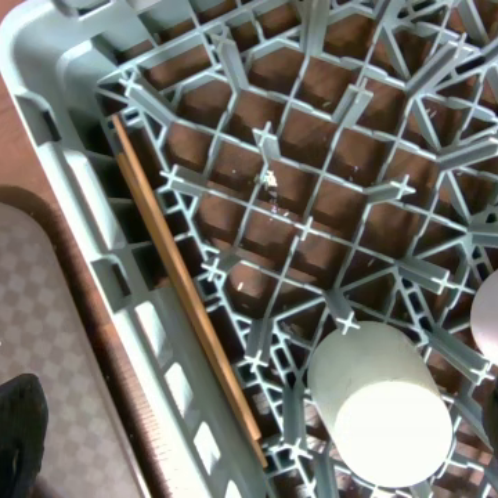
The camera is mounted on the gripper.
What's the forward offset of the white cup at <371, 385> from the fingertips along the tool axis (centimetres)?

approximately 10 cm

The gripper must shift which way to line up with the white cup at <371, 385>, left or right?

right

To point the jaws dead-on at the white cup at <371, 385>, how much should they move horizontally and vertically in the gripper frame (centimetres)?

5 cm right, 8 cm down

